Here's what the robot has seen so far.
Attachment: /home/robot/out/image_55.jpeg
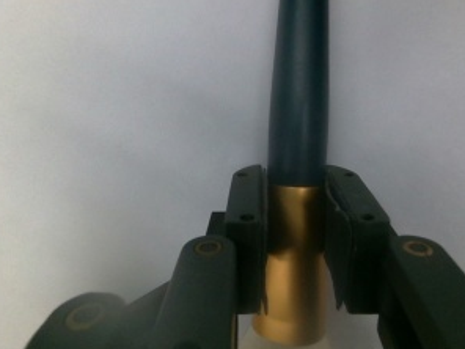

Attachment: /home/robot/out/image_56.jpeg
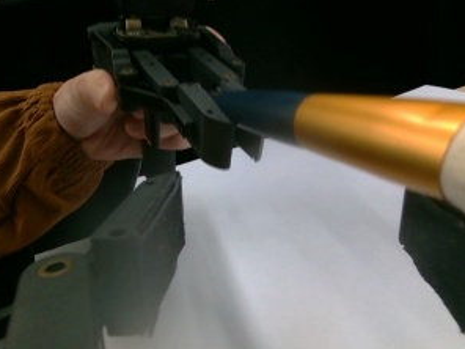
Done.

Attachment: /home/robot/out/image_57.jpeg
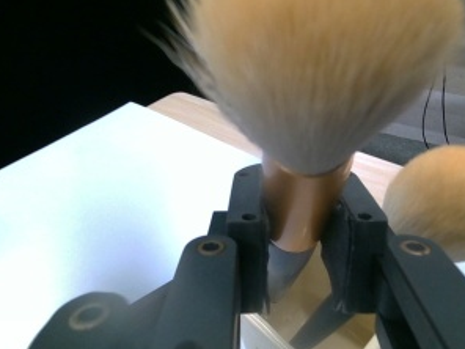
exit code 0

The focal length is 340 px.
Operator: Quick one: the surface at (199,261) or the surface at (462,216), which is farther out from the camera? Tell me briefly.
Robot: The surface at (462,216) lies farther out.
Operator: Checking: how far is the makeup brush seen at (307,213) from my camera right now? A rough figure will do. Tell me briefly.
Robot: Somewhere near 8 cm.
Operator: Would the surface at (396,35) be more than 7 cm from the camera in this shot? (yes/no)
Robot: no
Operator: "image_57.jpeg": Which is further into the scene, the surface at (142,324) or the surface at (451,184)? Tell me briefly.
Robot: The surface at (451,184) sits farther back.
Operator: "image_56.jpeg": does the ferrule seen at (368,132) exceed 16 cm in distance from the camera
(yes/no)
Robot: no
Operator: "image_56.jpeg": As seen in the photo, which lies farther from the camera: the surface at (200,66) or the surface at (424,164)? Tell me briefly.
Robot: My answer is the surface at (200,66).
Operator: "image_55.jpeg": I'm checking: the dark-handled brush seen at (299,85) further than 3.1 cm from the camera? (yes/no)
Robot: yes
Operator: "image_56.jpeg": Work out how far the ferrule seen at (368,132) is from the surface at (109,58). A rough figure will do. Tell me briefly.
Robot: Straight line: 15 cm.
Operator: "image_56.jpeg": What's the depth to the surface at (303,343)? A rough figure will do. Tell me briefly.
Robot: Roughly 20 cm.
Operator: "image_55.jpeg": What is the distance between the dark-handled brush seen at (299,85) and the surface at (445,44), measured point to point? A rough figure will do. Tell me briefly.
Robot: Straight line: 5 cm.
